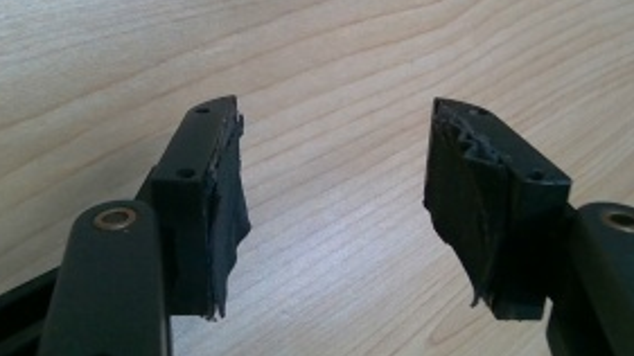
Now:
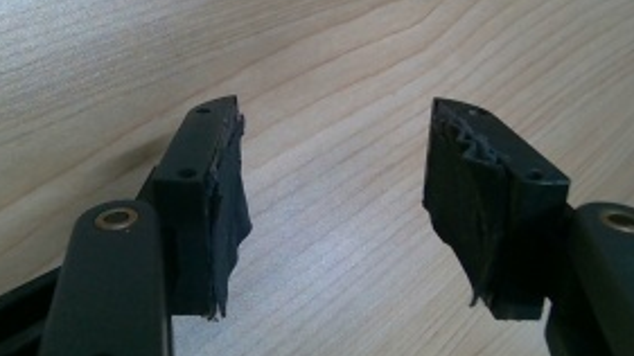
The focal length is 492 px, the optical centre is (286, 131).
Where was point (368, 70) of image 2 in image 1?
[390, 37]
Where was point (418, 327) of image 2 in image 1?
[417, 288]
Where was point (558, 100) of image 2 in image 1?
[561, 95]
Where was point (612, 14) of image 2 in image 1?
[617, 23]
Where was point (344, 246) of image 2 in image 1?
[355, 197]
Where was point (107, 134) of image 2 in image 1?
[156, 54]
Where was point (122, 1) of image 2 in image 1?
out of view
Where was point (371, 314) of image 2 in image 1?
[374, 266]
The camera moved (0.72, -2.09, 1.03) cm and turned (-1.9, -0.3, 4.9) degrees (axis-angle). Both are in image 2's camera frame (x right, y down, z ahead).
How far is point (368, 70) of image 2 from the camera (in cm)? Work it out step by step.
Same point in image 1: (390, 37)
Lens distortion: small
Without the rotation = (390, 37) rotated by (1.9, 0.3, -4.9) degrees = (384, 11)
Parallax in y = 11 − 70 = -59 px
Pixels from centre = 11 − 131 = -120 px
Depth = (focal length × move down − pixels from centre × move ahead) / parallax = (492 × (-2.09) − (-120) × 1.03) / (-59) = (-1028.28 − (-123.6)) / (-59) = -904.68 / (-59) = 15.3 cm
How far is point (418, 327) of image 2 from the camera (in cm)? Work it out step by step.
Same point in image 1: (417, 288)
Lens distortion: small
Without the rotation = (417, 288) rotated by (1.9, 0.3, -4.9) degrees = (431, 259)
Parallax in y = 259 − 327 = -68 px
Pixels from centre = 259 − 131 = 128 px
Depth = (focal length × move down − pixels from centre × move ahead) / parallax = (492 × (-2.09) − 128 × 1.03) / (-68) = (-1028.28 − 131.84) / (-68) = -1160.12 / (-68) = 17.1 cm
